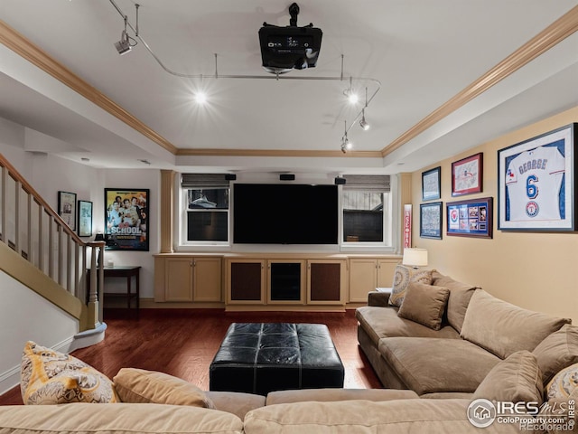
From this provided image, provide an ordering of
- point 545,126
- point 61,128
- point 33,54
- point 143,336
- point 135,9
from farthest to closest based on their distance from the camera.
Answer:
point 143,336 → point 61,128 → point 545,126 → point 33,54 → point 135,9

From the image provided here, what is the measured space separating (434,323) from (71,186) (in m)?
5.04

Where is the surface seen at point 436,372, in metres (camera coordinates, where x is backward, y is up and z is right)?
(-2.03, -0.99, 0.94)

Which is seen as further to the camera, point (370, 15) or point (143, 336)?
point (143, 336)

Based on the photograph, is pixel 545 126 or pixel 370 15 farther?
pixel 545 126

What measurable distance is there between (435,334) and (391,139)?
2.52m

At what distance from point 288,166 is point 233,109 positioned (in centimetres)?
196

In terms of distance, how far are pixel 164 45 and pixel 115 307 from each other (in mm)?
4566

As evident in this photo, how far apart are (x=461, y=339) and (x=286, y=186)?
3.50 metres

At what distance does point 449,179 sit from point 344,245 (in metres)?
2.16

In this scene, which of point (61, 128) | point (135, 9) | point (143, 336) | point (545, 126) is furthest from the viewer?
point (143, 336)

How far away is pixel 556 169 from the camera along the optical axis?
7.72ft

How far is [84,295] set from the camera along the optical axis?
373 cm

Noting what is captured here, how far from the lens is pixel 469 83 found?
2.53 meters

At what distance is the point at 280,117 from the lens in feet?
11.0

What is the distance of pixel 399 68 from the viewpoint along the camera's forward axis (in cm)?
228

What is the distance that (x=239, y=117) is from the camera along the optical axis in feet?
11.0

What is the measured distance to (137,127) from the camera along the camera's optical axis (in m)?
3.57

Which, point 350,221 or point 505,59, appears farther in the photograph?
point 350,221

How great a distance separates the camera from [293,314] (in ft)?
16.3

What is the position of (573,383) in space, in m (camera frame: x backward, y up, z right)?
(-1.25, -0.65, 1.11)

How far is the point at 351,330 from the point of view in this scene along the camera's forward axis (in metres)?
4.29

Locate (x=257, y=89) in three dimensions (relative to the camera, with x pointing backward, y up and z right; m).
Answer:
(-2.65, 1.06, -0.26)
